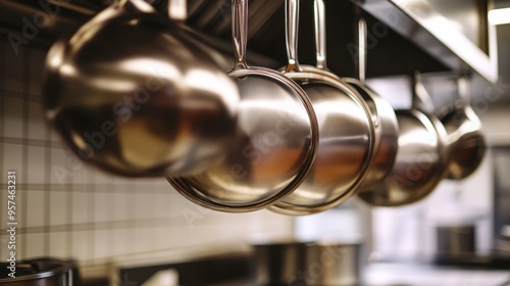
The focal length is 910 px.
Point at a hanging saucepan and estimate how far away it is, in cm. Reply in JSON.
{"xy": [379, 118], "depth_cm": 168.5}
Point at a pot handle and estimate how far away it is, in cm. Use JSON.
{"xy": [362, 49], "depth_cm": 193.5}
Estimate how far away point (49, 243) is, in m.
2.369
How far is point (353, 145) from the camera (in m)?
1.594
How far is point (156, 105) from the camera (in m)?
1.121
